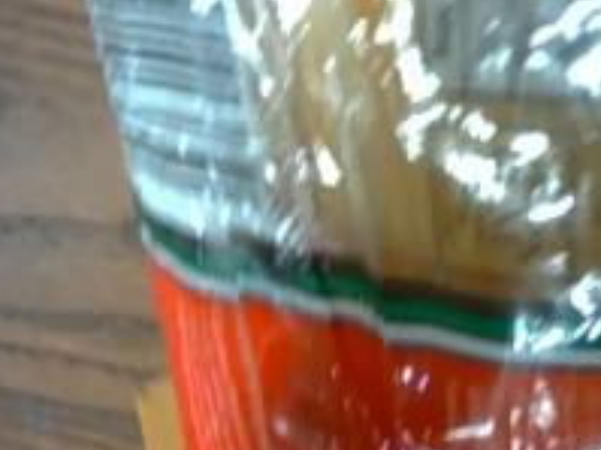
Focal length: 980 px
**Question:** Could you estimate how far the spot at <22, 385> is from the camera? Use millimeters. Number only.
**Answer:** 183

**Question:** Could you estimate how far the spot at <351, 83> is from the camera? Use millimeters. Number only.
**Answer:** 86

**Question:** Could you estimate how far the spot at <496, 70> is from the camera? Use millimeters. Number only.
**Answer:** 78

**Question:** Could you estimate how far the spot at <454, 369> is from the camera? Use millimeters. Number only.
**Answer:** 89

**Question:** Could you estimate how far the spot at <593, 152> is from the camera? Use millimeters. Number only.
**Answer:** 76

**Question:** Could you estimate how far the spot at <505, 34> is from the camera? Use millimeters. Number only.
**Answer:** 77

